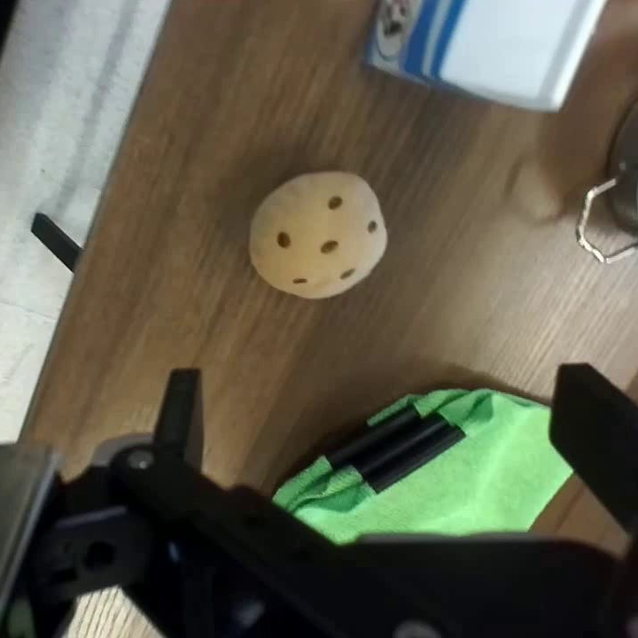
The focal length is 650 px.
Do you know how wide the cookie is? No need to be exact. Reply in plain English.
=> 6 centimetres wide.
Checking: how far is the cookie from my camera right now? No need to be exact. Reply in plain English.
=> Close to 25 centimetres.
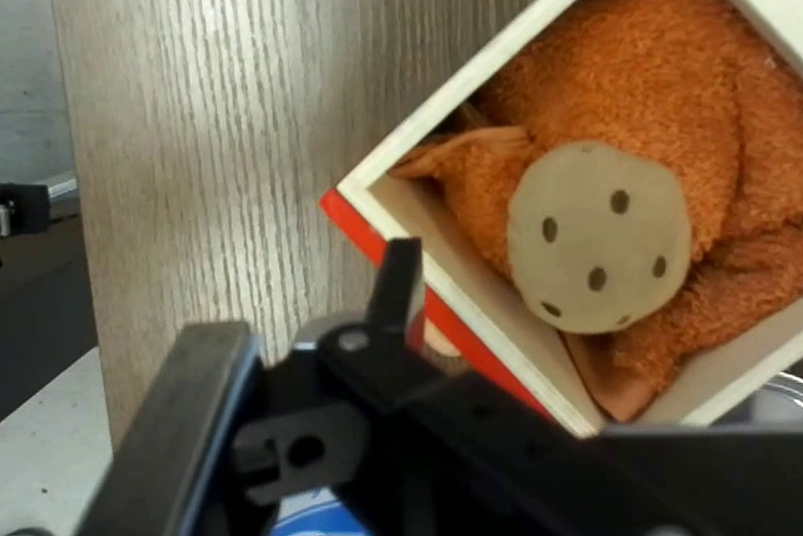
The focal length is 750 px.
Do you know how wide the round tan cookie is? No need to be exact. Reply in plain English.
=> 5 centimetres wide.
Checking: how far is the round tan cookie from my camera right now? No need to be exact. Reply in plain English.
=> Close to 20 centimetres.
